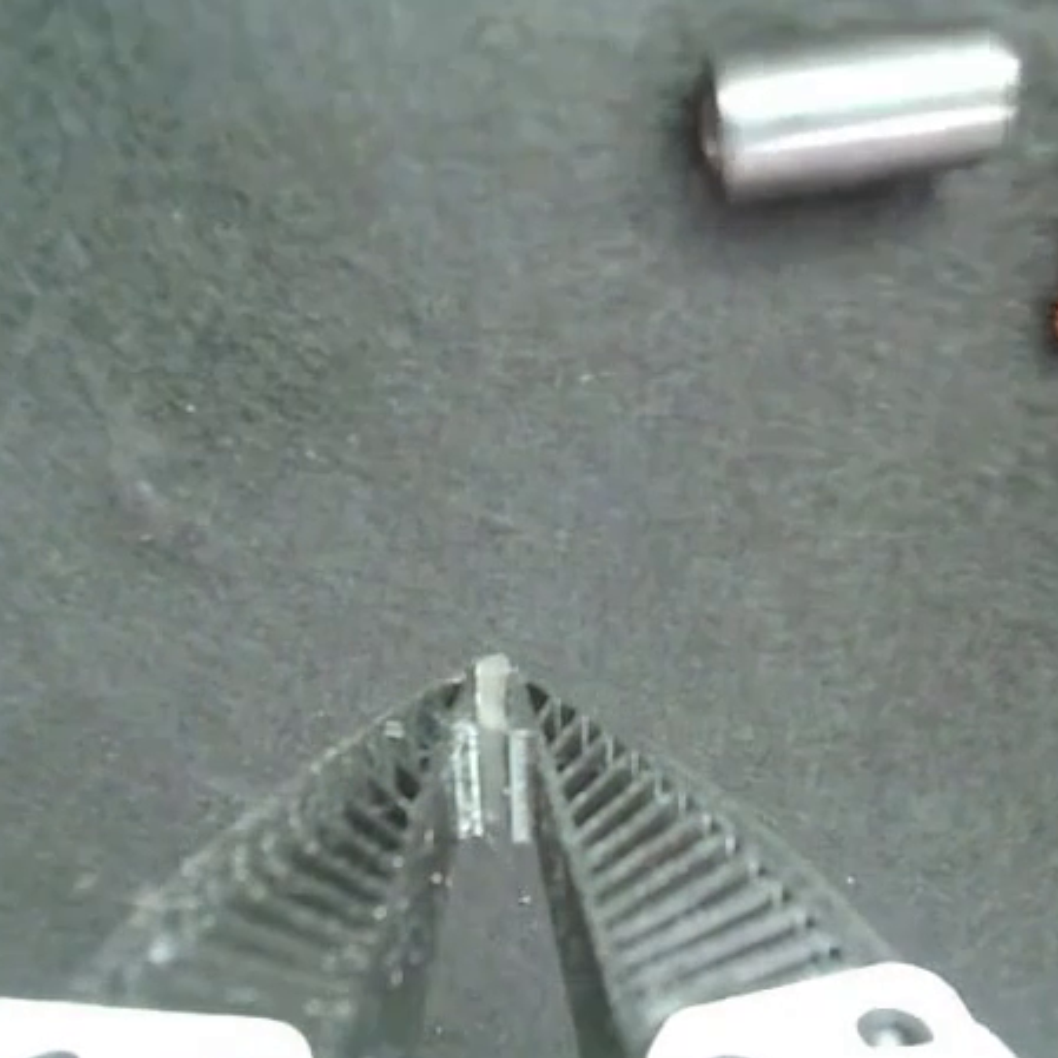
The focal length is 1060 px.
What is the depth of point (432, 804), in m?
0.106
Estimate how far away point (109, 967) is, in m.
0.081
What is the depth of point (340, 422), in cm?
14.8
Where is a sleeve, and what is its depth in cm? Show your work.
Position in the image: (863, 107)
Endpoints: (701, 134), (1018, 91)
Size in pixels = √((1018 − 701)² + (134 − 91)²) = 320 px
True size ≈ 3.8 cm
Depth = focal length × true size ÷ size in pixels = 1060 × 3.8 ÷ 320 = 12.6 cm
